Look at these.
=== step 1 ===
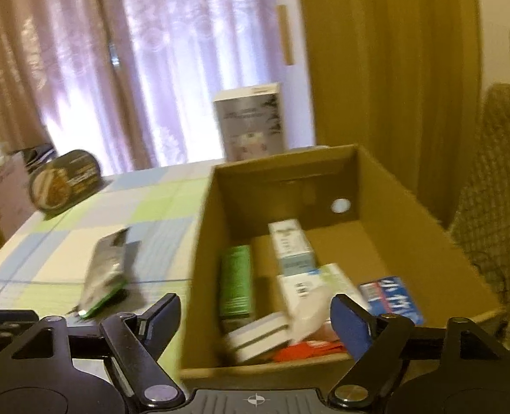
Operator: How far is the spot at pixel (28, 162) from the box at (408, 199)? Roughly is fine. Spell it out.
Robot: one thousand seven hundred fifty-three millimetres
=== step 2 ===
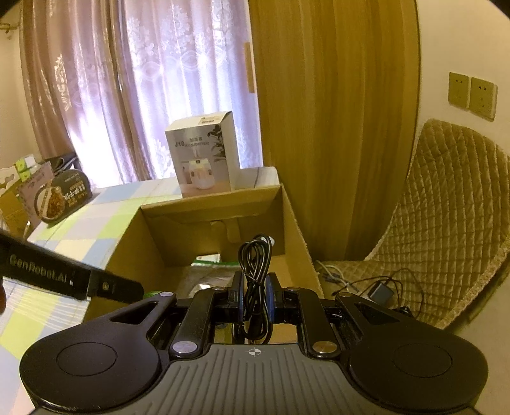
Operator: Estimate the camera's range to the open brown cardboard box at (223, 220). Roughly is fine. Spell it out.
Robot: three hundred forty-four millimetres
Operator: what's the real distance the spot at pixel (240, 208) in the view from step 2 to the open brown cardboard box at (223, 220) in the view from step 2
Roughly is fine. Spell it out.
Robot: thirty-three millimetres
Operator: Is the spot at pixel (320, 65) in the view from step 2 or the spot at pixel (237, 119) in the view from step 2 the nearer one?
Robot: the spot at pixel (320, 65) in the view from step 2
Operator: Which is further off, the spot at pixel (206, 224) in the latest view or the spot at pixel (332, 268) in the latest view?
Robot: the spot at pixel (332, 268) in the latest view
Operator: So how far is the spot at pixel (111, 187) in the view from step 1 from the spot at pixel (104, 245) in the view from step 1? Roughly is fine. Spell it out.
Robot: four hundred four millimetres
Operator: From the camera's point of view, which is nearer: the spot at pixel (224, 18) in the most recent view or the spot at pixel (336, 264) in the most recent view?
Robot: the spot at pixel (336, 264) in the most recent view
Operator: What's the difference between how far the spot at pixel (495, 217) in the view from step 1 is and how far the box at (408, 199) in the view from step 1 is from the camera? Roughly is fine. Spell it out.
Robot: three hundred thirty-two millimetres
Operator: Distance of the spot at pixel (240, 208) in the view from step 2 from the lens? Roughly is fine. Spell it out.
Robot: three hundred thirty-two millimetres
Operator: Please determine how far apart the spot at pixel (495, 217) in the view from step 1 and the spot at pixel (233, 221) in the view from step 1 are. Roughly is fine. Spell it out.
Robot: six hundred thirty-one millimetres
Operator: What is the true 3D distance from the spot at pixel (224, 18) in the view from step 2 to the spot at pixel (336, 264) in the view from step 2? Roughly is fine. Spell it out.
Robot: one thousand three hundred ninety-five millimetres
